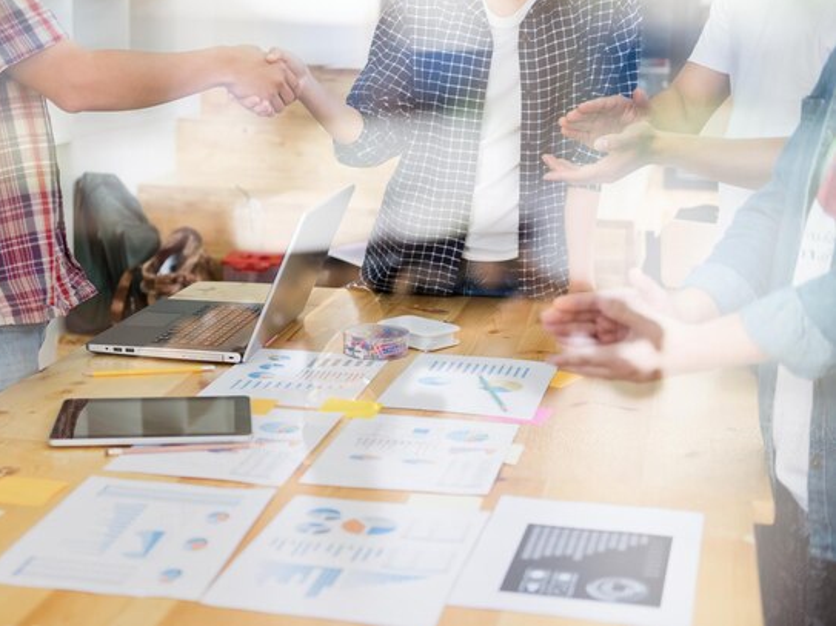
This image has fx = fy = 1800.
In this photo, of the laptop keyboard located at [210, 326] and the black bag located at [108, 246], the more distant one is the black bag.
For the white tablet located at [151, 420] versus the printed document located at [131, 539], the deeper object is the white tablet.
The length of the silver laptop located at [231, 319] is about 1.2 feet.
